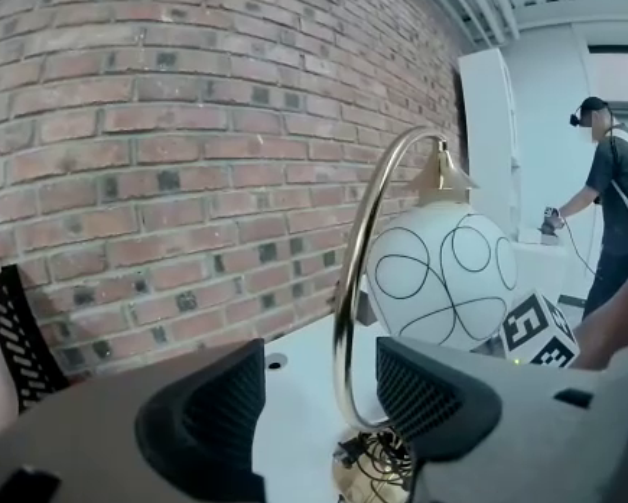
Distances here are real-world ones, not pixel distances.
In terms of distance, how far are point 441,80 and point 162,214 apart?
1.37 metres

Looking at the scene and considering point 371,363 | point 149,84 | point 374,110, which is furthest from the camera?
point 374,110

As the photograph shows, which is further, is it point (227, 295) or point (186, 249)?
point (227, 295)

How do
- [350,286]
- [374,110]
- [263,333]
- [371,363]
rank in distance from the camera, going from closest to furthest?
1. [350,286]
2. [371,363]
3. [263,333]
4. [374,110]

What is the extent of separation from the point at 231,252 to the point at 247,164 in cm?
18.6

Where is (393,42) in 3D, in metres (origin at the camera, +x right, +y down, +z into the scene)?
(0.310, -0.806, 0.603)

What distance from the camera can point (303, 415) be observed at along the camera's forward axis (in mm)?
329

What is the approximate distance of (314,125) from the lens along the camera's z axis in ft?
1.60

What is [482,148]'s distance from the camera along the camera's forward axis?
950 mm

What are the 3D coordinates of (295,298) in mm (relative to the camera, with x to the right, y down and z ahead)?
(-48, 122, 556)

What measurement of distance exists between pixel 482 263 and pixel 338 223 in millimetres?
487

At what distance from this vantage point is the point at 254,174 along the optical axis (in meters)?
0.43

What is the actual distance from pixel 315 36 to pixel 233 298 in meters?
0.70

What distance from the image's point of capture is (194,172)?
358 mm

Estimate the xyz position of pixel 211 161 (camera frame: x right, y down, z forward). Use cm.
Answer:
(-19.8, -17.2, 37.4)

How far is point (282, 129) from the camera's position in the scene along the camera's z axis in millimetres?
442

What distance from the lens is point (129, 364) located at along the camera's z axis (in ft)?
1.10

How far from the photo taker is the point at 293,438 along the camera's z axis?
28.7cm

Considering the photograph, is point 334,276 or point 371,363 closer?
point 371,363

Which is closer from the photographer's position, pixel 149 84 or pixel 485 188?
pixel 149 84

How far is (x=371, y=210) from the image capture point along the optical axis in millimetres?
100

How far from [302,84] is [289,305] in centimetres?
55.5

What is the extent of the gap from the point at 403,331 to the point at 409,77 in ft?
3.28
